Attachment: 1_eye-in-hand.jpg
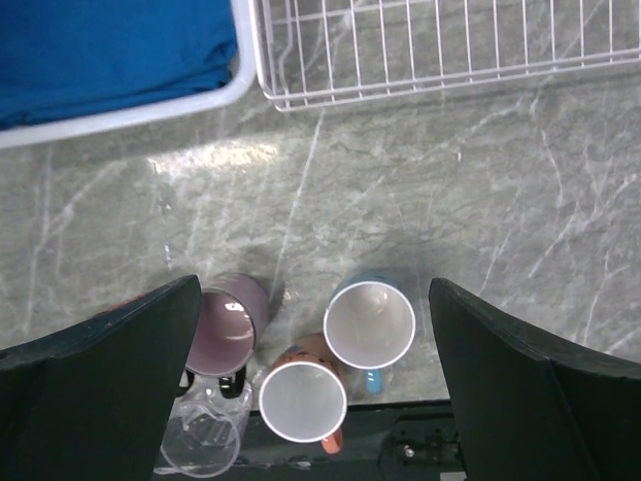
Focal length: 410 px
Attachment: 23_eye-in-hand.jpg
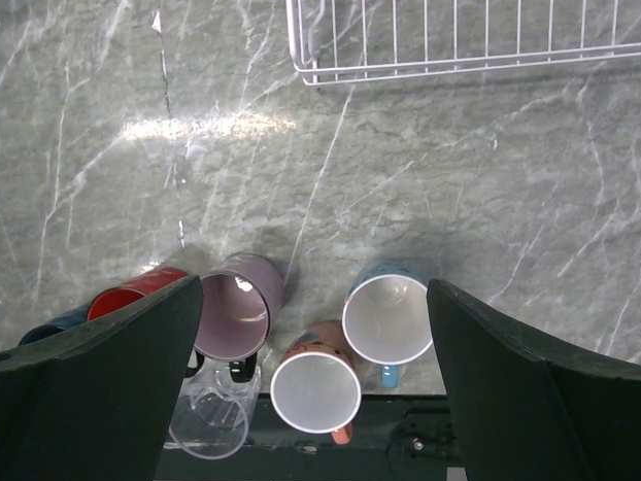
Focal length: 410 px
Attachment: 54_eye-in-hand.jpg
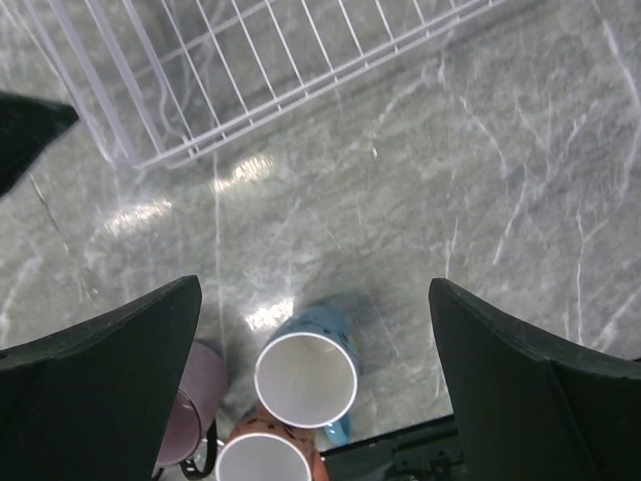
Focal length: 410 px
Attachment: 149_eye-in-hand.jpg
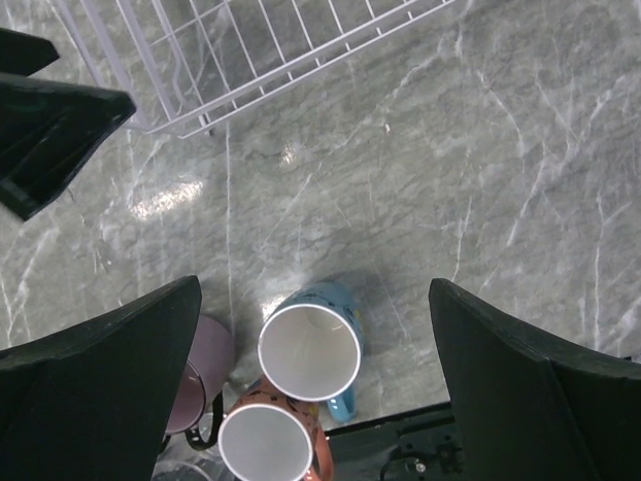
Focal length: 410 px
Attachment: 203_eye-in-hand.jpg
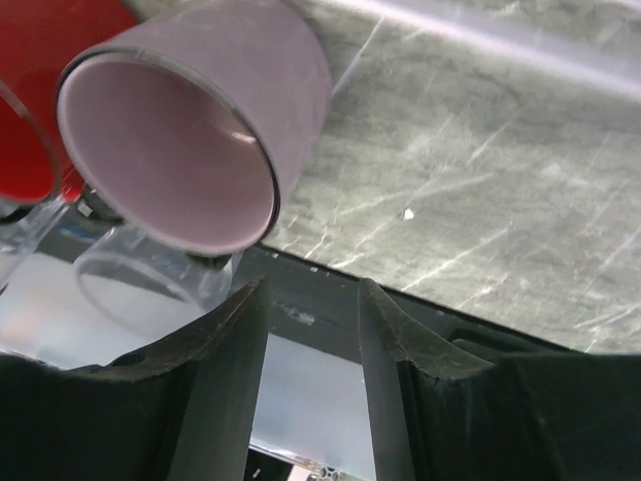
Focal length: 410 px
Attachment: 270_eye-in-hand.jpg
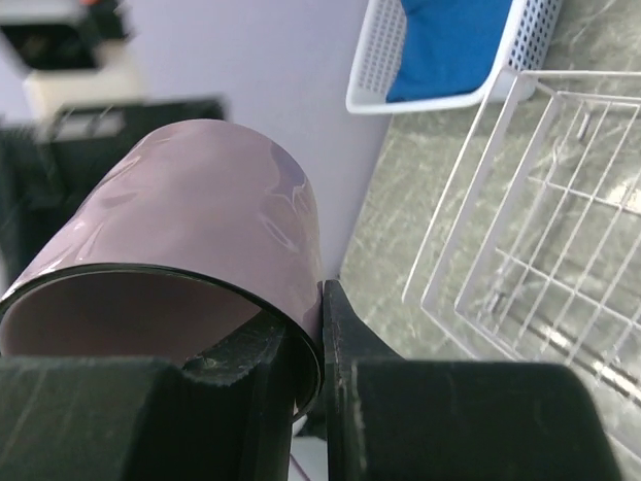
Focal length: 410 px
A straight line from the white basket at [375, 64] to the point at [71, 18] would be 58cm long.
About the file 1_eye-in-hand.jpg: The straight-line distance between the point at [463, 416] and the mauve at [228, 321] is 40cm.
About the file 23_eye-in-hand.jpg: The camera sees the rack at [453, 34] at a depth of 39cm.
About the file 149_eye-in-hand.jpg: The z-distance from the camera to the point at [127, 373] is 10cm.
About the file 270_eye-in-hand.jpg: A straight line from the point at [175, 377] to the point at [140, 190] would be 9cm long.
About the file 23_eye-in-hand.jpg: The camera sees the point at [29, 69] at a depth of 44cm.
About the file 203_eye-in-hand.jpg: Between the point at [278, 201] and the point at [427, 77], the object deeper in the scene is the point at [427, 77].
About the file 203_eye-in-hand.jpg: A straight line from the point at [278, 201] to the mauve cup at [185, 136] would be 8cm long.
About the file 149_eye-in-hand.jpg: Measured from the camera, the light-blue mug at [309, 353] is 37cm away.
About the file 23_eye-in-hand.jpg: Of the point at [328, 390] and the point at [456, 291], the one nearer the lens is the point at [456, 291].
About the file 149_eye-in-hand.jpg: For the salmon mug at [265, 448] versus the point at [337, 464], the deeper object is the point at [337, 464].
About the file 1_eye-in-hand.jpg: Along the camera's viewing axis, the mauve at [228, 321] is 48cm out.
